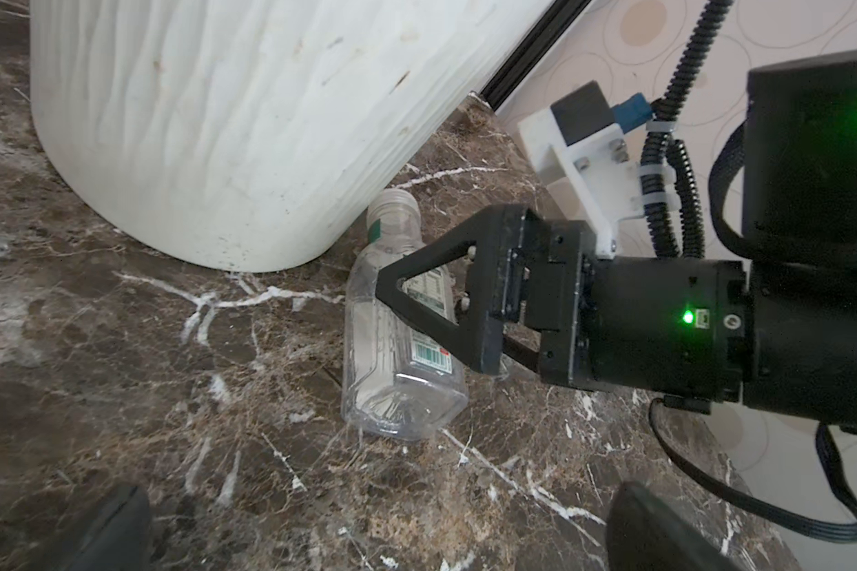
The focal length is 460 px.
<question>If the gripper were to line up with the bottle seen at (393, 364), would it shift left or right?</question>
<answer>right</answer>
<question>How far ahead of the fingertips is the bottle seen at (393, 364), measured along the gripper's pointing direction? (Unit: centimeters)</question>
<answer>12.6</answer>
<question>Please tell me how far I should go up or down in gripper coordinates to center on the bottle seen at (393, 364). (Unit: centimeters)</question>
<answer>6.8 down</answer>
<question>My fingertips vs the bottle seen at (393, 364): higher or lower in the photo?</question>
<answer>lower</answer>
